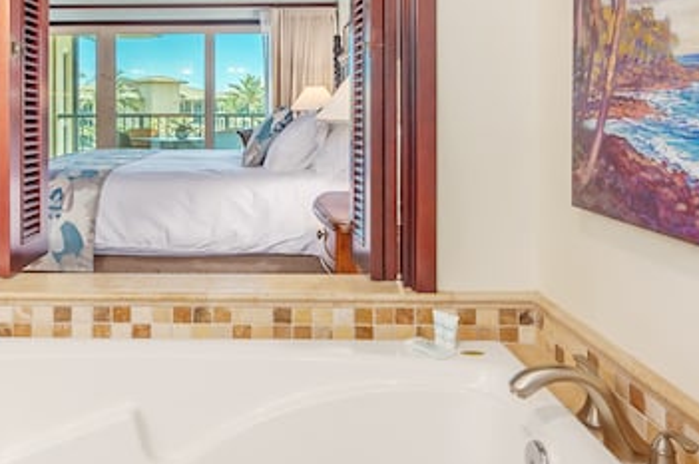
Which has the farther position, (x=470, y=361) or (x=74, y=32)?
(x=74, y=32)

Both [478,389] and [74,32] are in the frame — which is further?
[74,32]

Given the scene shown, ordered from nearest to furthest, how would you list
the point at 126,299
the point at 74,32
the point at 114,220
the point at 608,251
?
the point at 608,251, the point at 126,299, the point at 114,220, the point at 74,32

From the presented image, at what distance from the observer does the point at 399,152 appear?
2.15 metres

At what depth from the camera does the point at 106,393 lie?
1.84 meters

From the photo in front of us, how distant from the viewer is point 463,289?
6.97 feet

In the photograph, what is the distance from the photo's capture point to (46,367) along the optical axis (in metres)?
1.83

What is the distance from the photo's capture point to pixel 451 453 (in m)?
1.79

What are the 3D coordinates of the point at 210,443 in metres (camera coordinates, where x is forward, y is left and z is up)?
(1.85, 0.29, -0.44)

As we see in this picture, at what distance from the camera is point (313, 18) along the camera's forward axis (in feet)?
27.3

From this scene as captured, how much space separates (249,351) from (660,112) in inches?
37.4

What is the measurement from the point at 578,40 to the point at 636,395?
2.21 feet

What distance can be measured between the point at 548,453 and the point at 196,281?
3.43ft

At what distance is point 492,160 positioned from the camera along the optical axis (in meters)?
2.11

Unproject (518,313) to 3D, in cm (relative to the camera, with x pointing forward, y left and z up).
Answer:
(210, -38, -19)

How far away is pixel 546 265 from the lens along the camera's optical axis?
2080 millimetres

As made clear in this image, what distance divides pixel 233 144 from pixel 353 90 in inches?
251

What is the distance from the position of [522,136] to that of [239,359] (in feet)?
2.72

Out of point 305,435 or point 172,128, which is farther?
point 172,128

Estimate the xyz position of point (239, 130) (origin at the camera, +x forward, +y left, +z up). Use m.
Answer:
(8.69, 1.08, 1.00)

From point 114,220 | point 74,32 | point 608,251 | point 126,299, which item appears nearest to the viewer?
point 608,251

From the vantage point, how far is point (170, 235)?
447cm

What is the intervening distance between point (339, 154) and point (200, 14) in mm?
3924
